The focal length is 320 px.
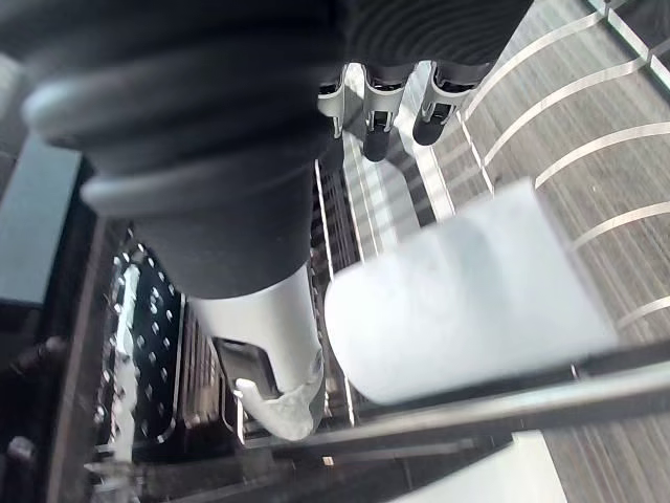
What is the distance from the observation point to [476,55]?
73mm

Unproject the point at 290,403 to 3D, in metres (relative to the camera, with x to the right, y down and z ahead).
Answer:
(-0.010, 0.038, 0.087)

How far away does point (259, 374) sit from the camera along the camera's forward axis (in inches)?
3.11

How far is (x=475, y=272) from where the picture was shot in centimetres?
14.1

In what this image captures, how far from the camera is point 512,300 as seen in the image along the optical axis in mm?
131

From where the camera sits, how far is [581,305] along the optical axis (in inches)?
4.79

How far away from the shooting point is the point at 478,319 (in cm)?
13.5

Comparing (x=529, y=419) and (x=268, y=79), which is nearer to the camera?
(x=268, y=79)

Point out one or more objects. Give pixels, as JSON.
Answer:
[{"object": "pale translucent cup", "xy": [461, 304]}]

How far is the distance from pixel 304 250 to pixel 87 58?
0.147ft

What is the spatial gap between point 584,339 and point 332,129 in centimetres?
12.2

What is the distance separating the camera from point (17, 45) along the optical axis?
0.039 meters

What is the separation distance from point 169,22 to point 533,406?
15.5 centimetres

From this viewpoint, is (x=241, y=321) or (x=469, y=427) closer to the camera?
(x=241, y=321)

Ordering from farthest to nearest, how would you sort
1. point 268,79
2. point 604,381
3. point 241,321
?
point 604,381 > point 241,321 > point 268,79

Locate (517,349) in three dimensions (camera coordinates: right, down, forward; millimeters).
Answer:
(76, 34, 127)

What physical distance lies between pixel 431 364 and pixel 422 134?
10.8 cm

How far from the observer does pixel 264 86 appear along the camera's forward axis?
4.4 cm
